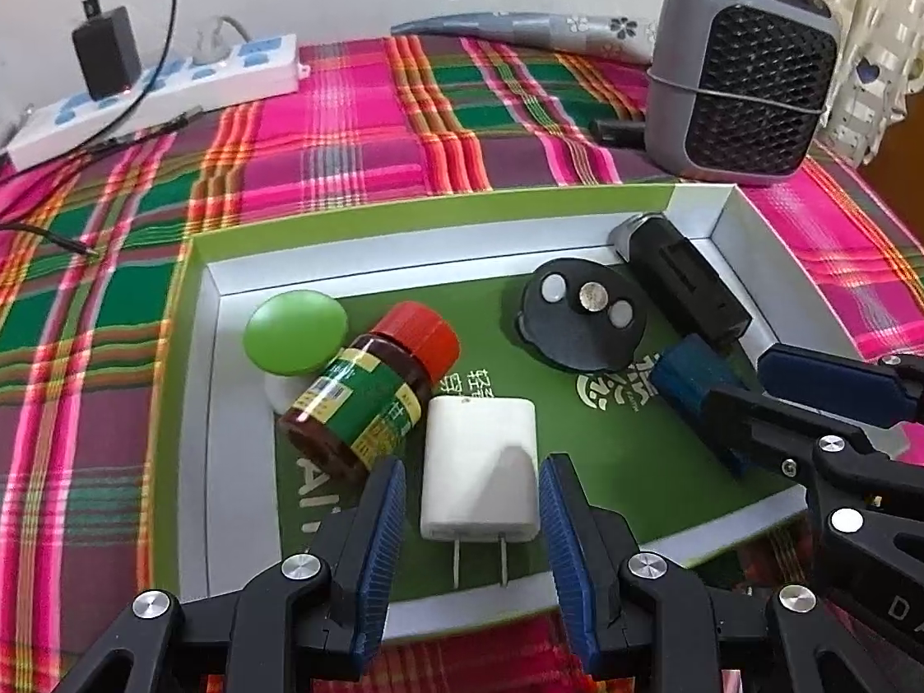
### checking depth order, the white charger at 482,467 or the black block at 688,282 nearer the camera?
the white charger

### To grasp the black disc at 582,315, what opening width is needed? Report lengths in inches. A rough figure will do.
2 inches

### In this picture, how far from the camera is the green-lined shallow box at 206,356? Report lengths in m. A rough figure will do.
0.17 metres

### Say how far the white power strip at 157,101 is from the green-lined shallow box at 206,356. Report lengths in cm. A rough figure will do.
25 centimetres

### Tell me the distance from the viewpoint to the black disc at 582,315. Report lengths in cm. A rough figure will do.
18 centimetres

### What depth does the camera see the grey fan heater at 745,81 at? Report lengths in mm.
209 millimetres

